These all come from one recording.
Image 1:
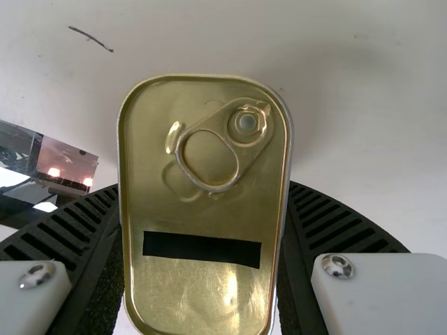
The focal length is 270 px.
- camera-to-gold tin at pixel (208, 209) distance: 94 millimetres
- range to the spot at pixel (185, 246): 97 millimetres
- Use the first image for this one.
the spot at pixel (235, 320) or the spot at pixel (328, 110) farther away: The spot at pixel (328, 110)
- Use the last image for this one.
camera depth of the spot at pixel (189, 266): 98 millimetres
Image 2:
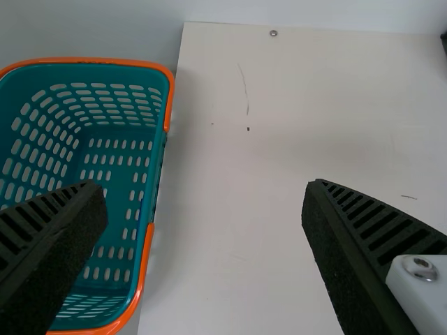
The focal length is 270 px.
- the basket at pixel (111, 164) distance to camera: 565 millimetres
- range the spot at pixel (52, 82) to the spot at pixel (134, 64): 151 millimetres
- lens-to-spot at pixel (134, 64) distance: 431 millimetres
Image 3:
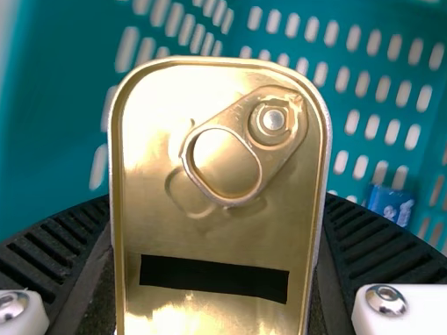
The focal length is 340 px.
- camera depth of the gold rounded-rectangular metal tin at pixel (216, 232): 95 millimetres
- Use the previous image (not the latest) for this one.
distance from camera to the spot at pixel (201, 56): 495 millimetres
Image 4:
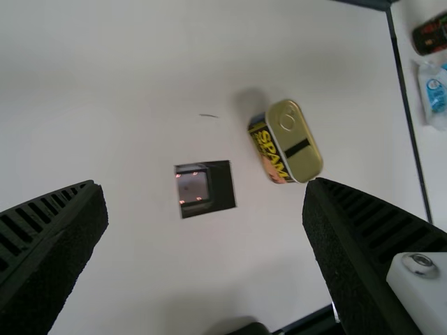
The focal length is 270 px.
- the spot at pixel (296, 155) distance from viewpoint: 328 millimetres
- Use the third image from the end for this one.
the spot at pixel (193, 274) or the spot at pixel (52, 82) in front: The spot at pixel (193, 274)
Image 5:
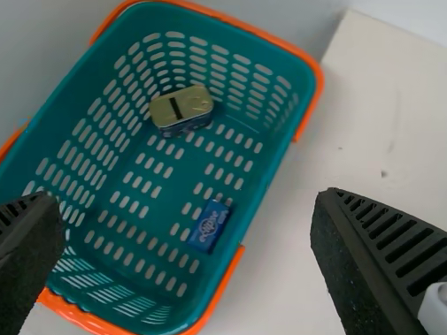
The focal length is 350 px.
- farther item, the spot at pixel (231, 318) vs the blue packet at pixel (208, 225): The blue packet at pixel (208, 225)
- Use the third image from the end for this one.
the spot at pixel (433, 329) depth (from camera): 59 millimetres
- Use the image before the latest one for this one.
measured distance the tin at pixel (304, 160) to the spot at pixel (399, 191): 275 millimetres
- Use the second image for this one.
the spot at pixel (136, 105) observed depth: 515 millimetres
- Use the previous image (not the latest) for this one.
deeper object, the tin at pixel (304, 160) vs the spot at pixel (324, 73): The spot at pixel (324, 73)
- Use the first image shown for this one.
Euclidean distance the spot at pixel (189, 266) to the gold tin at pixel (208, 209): 22 millimetres
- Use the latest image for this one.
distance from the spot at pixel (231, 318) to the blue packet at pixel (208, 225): 170 millimetres
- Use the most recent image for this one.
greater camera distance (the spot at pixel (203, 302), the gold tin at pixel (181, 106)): The gold tin at pixel (181, 106)
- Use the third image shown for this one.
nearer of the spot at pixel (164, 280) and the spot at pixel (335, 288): The spot at pixel (335, 288)
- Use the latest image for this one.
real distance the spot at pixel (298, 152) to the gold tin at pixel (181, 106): 216 millimetres
